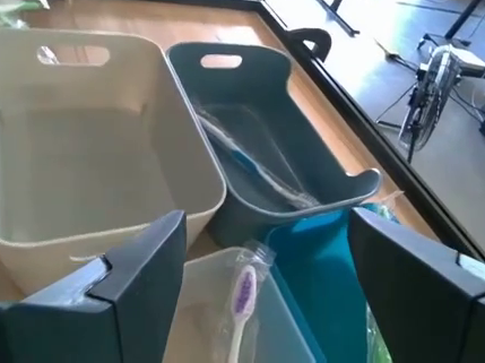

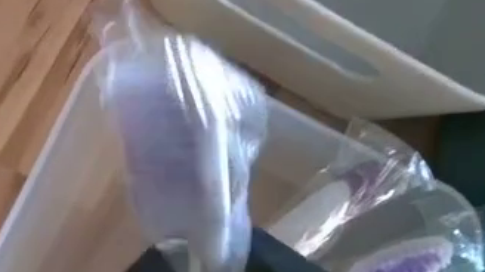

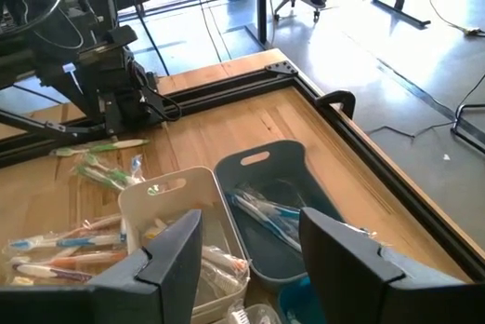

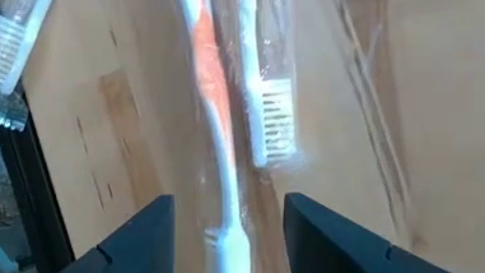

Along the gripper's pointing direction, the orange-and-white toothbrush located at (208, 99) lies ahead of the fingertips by 4.8 cm.
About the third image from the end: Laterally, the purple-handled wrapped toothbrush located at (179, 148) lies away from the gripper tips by 0.9 cm to the left.
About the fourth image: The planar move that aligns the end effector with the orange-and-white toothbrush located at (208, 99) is 0.6 cm to the left and 1.6 cm up.
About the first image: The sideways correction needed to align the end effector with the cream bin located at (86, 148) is 14.5 cm to the left.
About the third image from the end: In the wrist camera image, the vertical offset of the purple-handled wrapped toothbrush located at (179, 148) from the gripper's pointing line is 2.2 cm up.
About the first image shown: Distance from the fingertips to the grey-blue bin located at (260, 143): 29.3 cm.
